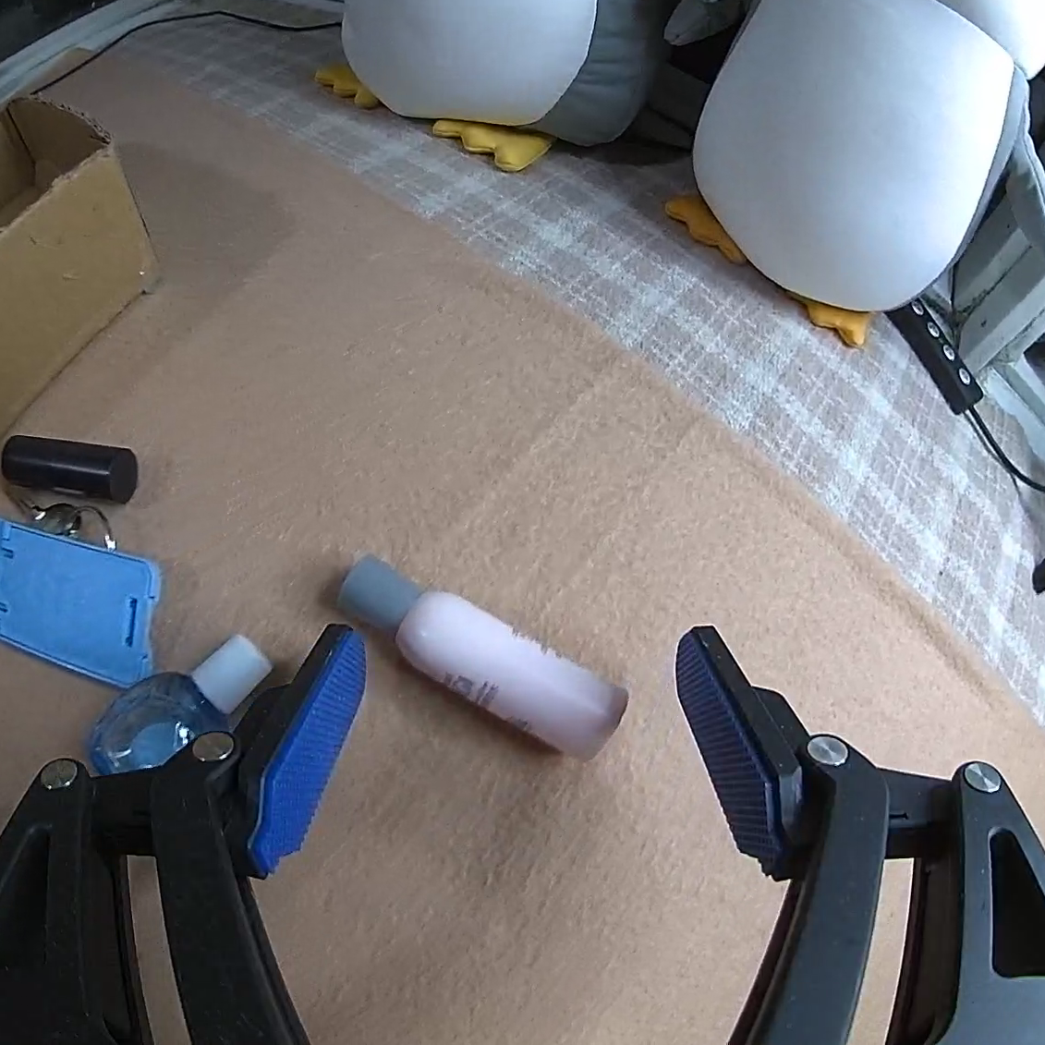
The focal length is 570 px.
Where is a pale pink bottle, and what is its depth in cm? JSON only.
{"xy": [451, 637], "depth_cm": 12.4}
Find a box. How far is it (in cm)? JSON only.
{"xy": [71, 254], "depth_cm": 13.1}
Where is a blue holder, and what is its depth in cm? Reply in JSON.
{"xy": [66, 601], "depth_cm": 11.9}
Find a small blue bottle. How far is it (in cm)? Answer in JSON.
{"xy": [164, 713], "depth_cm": 11.1}
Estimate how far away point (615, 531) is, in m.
0.160
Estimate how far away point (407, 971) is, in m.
0.101
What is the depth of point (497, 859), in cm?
11.8
